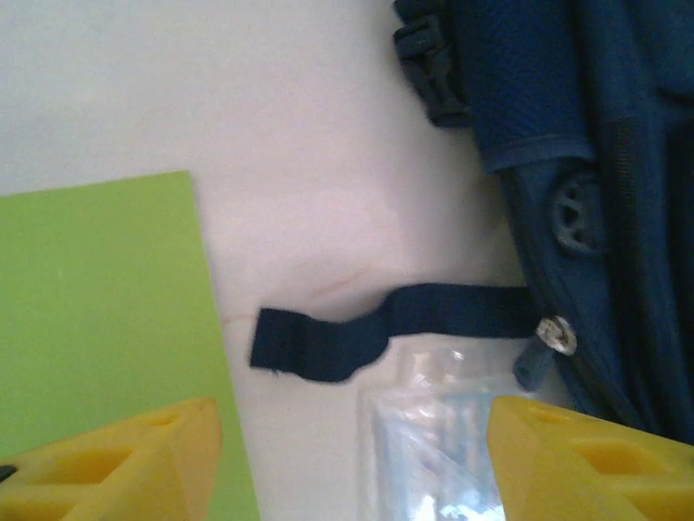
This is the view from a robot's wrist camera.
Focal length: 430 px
> Copying the photo's arrangement of the dark strap at (x=305, y=346) and the green notebook at (x=112, y=333) onto a shelf, which side would the dark strap at (x=305, y=346) occupy, left or right?
Right.
> If the green notebook at (x=112, y=333) were slid right in the camera's view with the gripper held still, would the two get closer?
Yes.
